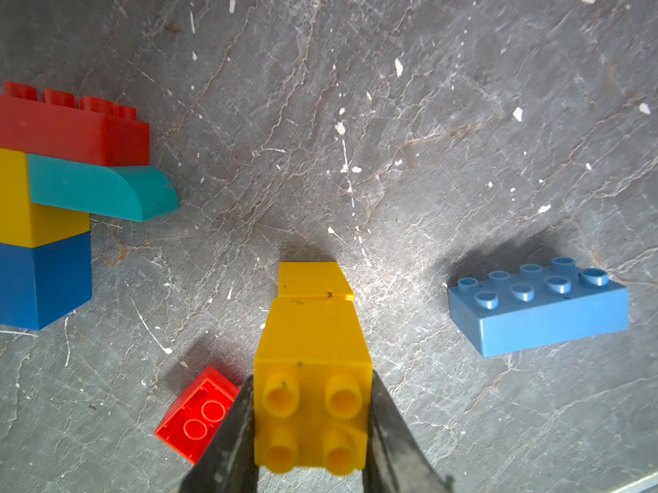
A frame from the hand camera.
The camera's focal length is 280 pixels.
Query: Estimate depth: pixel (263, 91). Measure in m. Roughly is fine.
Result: 0.13 m
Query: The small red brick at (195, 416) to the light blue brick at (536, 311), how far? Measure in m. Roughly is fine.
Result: 0.18 m
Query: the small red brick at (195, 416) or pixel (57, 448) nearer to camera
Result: The small red brick at (195, 416)
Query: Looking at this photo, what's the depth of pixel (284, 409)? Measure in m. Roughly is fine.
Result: 0.07 m
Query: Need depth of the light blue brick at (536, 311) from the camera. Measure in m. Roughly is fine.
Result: 0.13 m
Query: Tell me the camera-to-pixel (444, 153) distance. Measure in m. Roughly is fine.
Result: 0.14 m
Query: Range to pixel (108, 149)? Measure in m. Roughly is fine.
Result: 0.11 m
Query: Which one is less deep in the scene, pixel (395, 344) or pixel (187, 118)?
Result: Pixel (187, 118)
